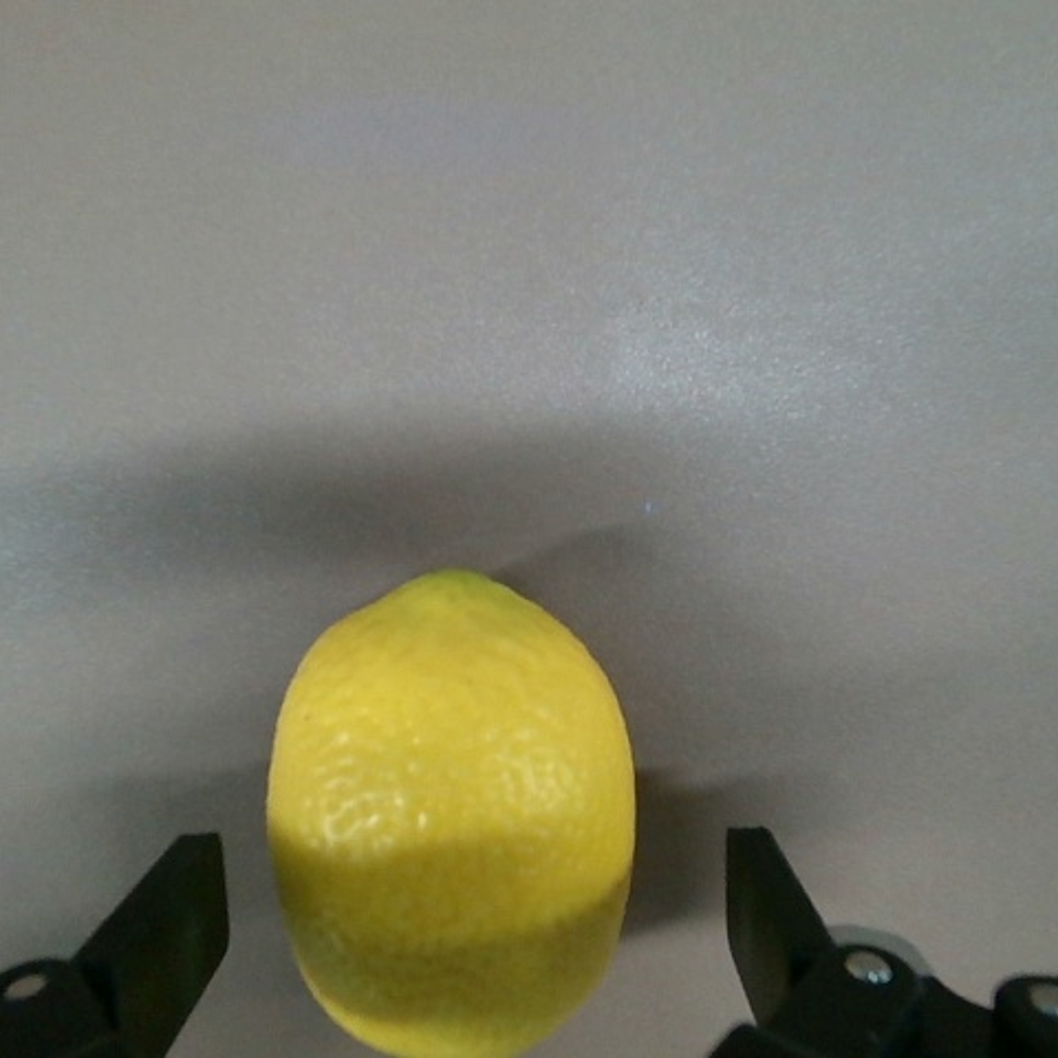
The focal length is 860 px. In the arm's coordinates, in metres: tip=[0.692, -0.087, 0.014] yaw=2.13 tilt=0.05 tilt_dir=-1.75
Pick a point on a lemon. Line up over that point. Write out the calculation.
Lemon: pixel (450, 794)
Spot straight below the gripper: (477, 843)
Offset right in the picture ≈ 0.000 m
Offset up in the picture ≈ 0.025 m
Picture right, in the arm's axes = (cos(yaw), sin(yaw)) = (cos(2.13), sin(2.13)) = (-0.531, 0.848)
Picture up, in the arm's axes = (-sin(yaw), cos(yaw)) = (-0.848, -0.531)
Move = offset right × picture right + offset up × picture up = 0.000 × (-0.531, 0.848) + 0.025 × (-0.848, -0.531) = (-0.021, -0.013) m
New position = tip + move = (0.692, -0.087) + (-0.021, -0.013) = (0.671, -0.100) m
Length of the move = √((-0.021)² + (-0.013)²) = 0.025 m
Lined up before the move (within 0.02 m)? 0.025 ≥ 0.02, so no
